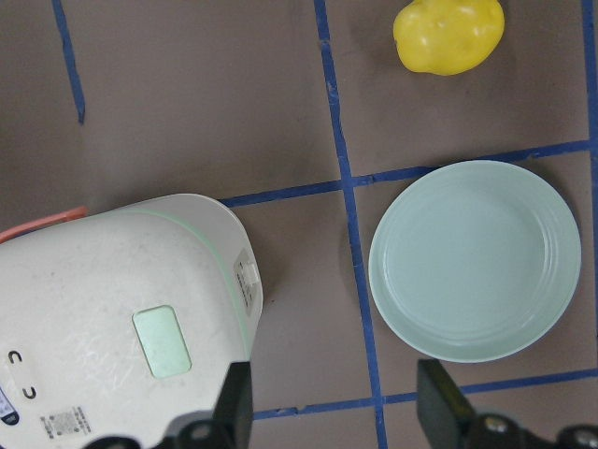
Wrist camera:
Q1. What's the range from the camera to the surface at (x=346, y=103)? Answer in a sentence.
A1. In this image, the depth of the surface at (x=346, y=103) is roughly 413 mm.

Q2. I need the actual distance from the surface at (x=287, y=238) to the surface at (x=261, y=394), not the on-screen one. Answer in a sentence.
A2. The segment joining the surface at (x=287, y=238) and the surface at (x=261, y=394) has a length of 178 mm.

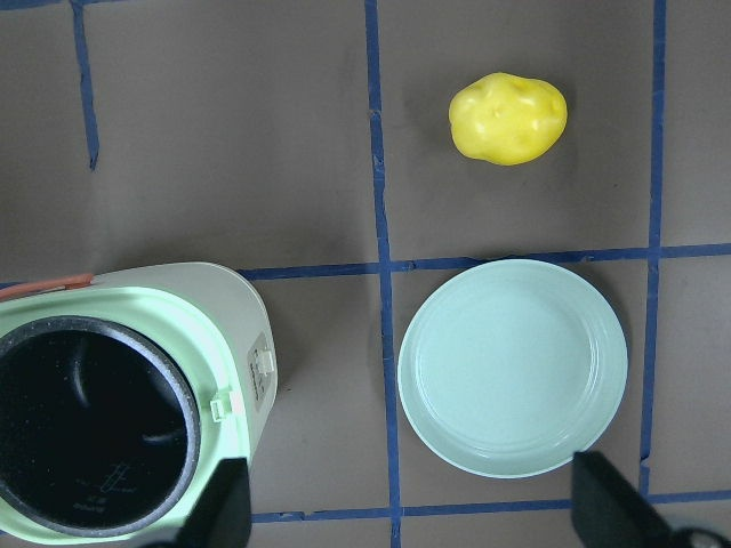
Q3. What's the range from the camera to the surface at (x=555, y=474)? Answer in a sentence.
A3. In this image, the depth of the surface at (x=555, y=474) is roughly 505 mm.

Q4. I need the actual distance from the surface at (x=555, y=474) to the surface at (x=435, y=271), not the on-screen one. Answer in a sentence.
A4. The segment joining the surface at (x=555, y=474) and the surface at (x=435, y=271) has a length of 231 mm.

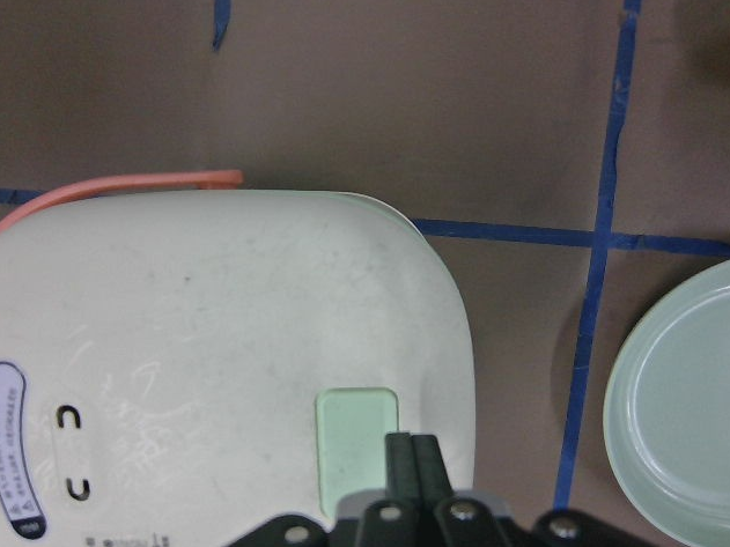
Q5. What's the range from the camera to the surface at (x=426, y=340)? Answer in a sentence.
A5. In this image, the depth of the surface at (x=426, y=340) is roughly 168 mm.

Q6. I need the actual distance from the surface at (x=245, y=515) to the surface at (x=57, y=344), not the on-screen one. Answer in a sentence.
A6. The segment joining the surface at (x=245, y=515) and the surface at (x=57, y=344) has a length of 82 mm.

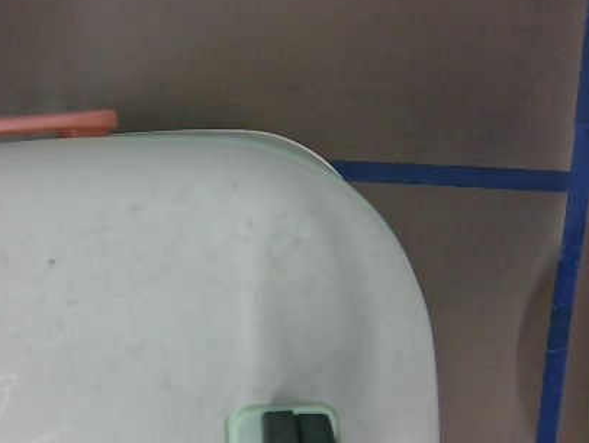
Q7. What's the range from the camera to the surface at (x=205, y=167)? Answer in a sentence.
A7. In this image, the depth of the surface at (x=205, y=167) is roughly 155 mm.

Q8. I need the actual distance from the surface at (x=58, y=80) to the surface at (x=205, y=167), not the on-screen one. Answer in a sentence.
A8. The segment joining the surface at (x=58, y=80) and the surface at (x=205, y=167) has a length of 203 mm.

